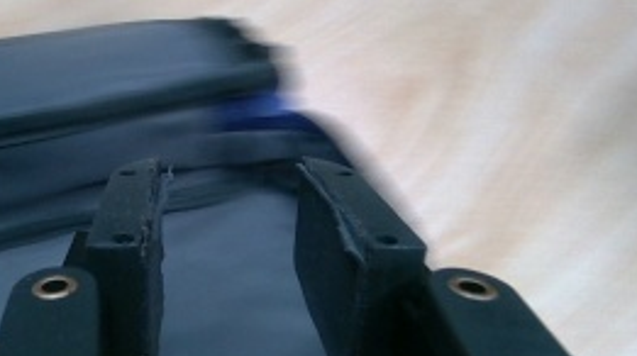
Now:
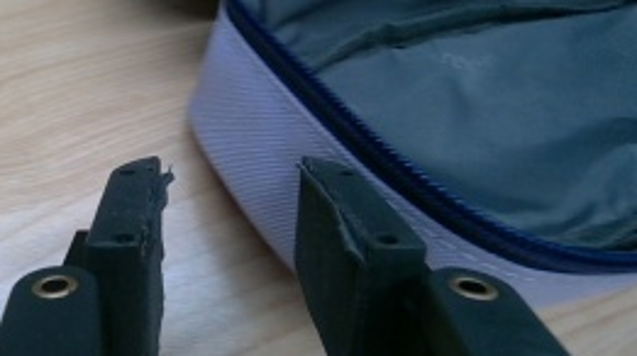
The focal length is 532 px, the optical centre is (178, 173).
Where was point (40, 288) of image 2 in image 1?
on the gripper
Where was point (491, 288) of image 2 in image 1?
on the gripper
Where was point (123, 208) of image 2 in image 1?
on the gripper
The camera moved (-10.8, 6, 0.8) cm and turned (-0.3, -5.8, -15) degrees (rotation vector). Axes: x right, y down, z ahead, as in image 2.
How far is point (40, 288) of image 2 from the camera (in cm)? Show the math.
In image 1: it moves with the camera, so can't triangulate
Depth ≈ 7.0 cm
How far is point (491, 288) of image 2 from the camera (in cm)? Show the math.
In image 1: it moves with the camera, so can't triangulate
Depth ≈ 6.8 cm
